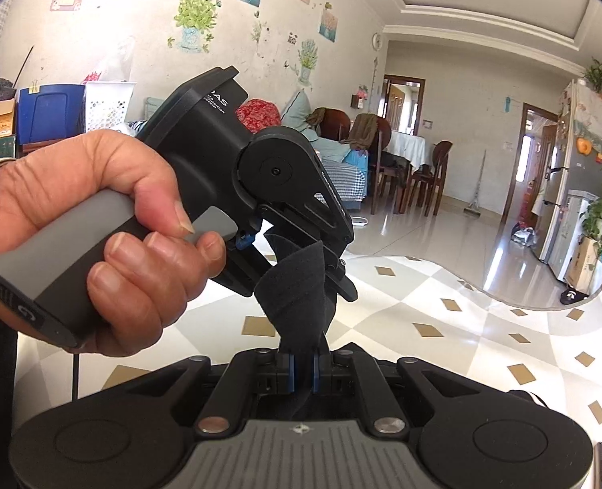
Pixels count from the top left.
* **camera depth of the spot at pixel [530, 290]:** 1.6 m
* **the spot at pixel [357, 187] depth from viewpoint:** 2.3 m
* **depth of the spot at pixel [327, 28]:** 2.4 m
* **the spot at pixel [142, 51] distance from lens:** 1.2 m
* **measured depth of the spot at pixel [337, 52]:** 2.7 m
